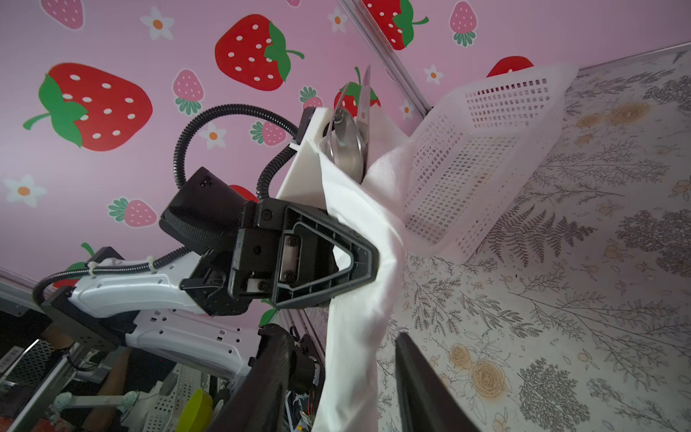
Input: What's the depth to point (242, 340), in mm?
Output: Approximately 419 millimetres.
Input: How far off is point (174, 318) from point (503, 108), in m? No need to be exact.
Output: I get 0.69 metres.
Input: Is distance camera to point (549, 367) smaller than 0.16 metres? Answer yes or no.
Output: no
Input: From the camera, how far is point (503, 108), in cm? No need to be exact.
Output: The camera is 47 centimetres from point (503, 108).
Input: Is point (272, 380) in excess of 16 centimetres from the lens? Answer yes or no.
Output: no
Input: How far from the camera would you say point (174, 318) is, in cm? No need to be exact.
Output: It's 39 centimetres away.
